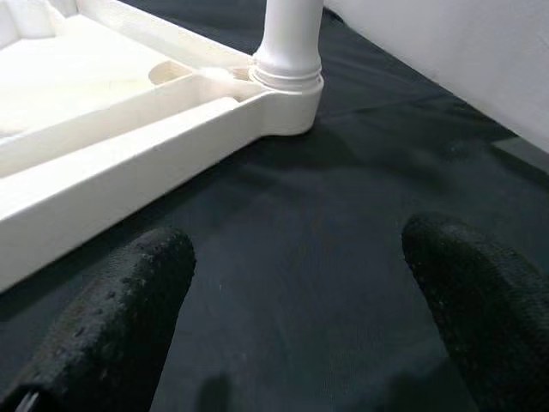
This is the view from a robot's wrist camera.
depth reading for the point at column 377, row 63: 42.7 centimetres
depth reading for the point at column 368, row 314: 17.4 centimetres
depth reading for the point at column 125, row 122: 22.6 centimetres
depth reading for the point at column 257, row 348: 15.7 centimetres
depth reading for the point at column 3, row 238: 15.3 centimetres
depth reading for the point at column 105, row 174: 17.9 centimetres
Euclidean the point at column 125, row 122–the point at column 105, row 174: 6.2 centimetres
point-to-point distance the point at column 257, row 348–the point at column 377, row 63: 38.7 centimetres
